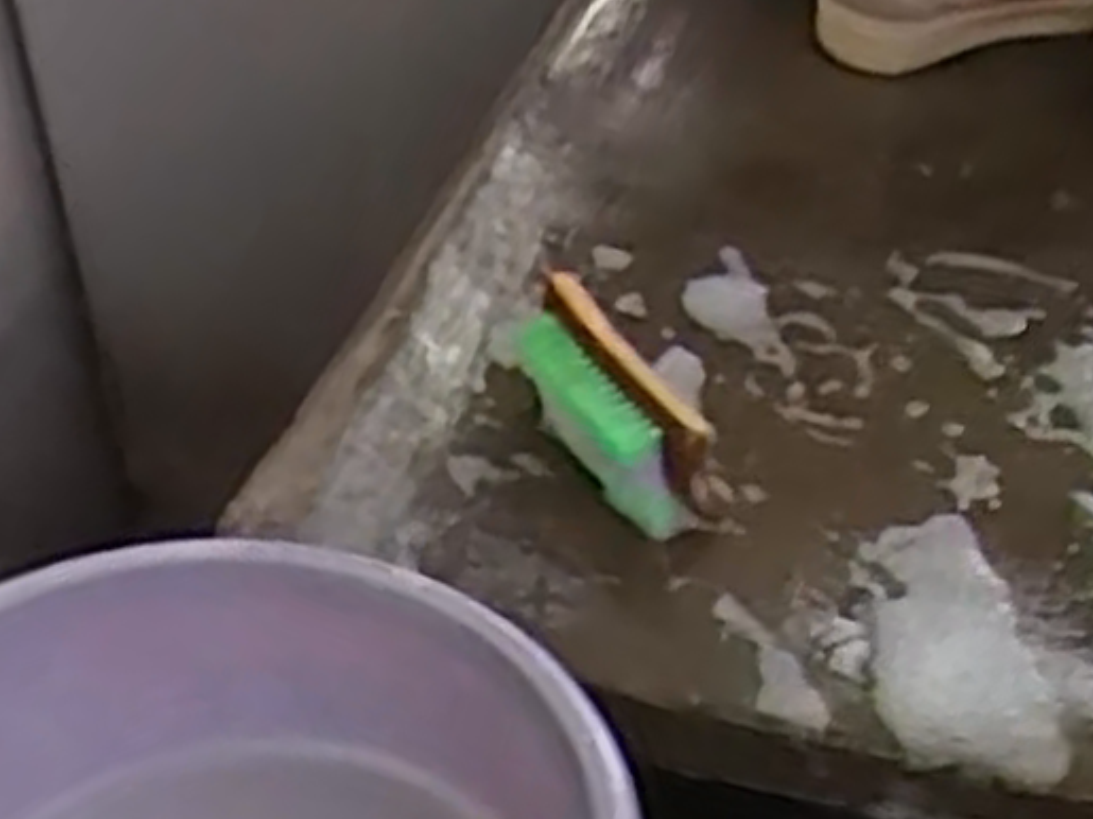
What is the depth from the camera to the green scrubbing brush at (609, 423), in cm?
68.5
